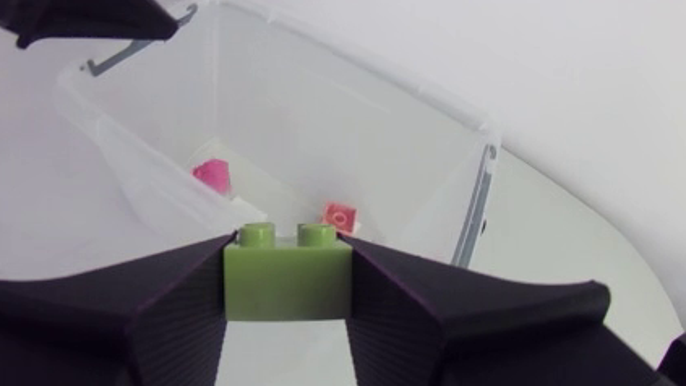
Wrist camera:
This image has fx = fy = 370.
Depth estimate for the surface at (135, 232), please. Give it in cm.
31.9

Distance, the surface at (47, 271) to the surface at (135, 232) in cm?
10.2

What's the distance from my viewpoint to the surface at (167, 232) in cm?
31.6

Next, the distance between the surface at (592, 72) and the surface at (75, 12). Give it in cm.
55.3

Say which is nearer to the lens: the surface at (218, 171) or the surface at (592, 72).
surface at (218, 171)

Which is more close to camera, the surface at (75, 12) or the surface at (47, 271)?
surface at (75, 12)

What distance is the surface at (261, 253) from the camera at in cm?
8.7

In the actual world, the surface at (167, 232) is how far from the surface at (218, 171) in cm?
7.7

